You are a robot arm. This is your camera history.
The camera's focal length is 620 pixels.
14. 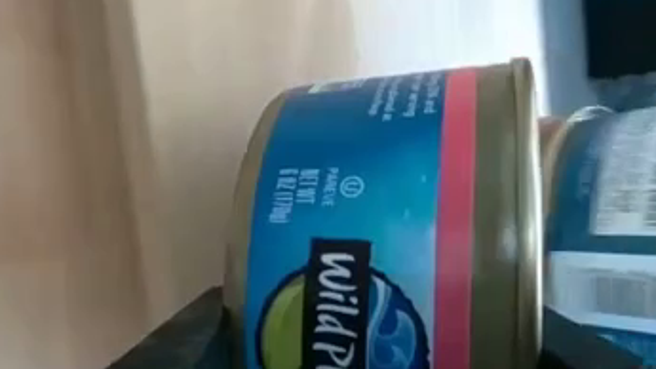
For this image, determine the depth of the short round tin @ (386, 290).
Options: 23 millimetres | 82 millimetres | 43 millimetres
82 millimetres
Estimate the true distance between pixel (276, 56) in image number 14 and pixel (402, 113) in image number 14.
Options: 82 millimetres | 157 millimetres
82 millimetres
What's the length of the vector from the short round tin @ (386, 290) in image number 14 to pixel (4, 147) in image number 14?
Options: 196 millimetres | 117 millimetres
117 millimetres
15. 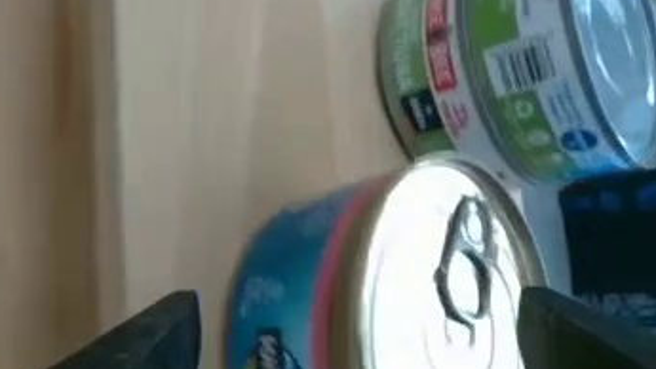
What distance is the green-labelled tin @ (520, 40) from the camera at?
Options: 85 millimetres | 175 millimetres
175 millimetres
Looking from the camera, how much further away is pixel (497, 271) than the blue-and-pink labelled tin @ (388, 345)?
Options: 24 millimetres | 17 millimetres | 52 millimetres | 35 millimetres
35 millimetres
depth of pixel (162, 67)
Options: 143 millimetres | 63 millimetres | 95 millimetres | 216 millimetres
143 millimetres
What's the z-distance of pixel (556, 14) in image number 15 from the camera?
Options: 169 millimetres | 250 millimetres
169 millimetres
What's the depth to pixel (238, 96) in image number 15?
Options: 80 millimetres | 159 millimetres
159 millimetres
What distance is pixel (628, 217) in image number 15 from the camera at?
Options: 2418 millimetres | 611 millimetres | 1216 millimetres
2418 millimetres
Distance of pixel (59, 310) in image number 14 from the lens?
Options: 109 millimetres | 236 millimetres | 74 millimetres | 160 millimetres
160 millimetres
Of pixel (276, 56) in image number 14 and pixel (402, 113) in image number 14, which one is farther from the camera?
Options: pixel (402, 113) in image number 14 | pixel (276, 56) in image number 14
pixel (276, 56) in image number 14
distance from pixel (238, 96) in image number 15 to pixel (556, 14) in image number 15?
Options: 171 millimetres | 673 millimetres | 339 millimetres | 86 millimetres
86 millimetres
